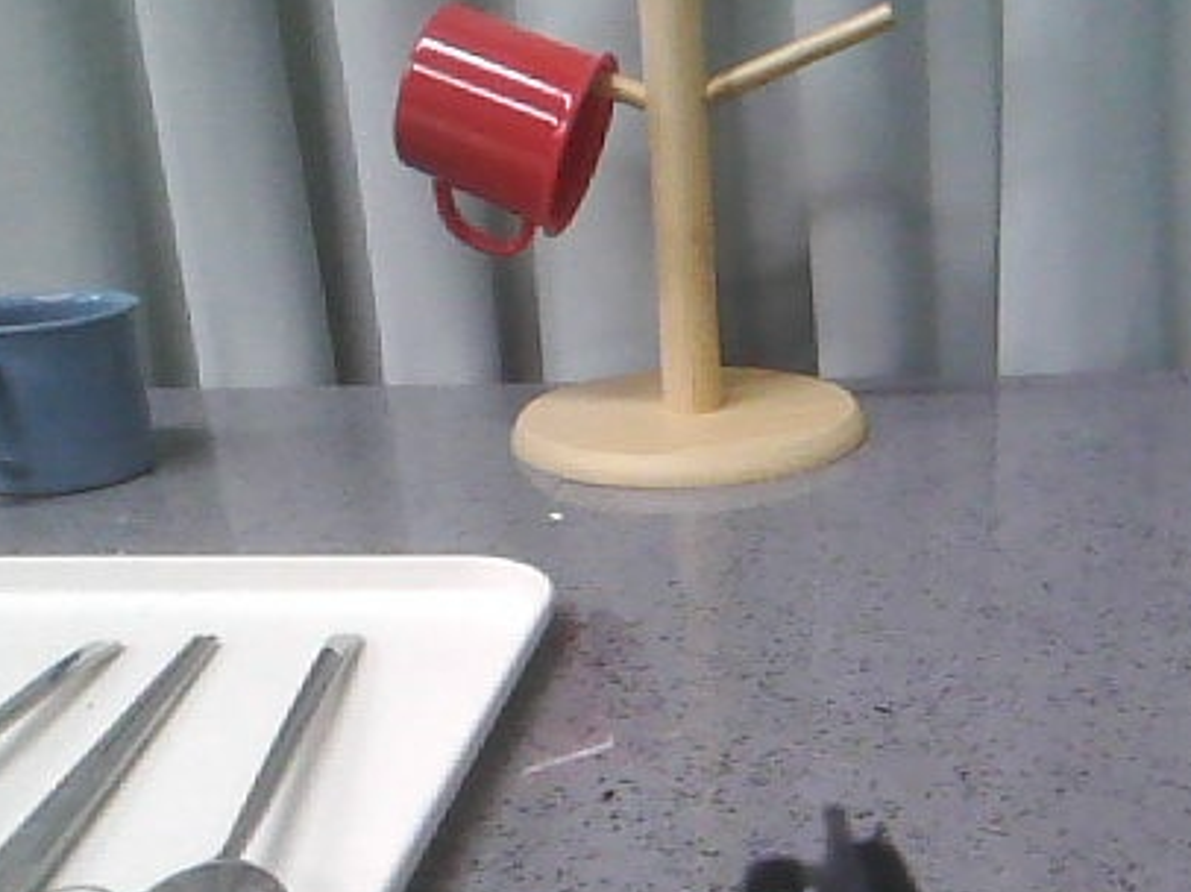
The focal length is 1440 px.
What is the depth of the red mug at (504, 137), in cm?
53.3
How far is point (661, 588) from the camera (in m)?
0.457
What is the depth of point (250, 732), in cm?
37.1
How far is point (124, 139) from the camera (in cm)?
69.3
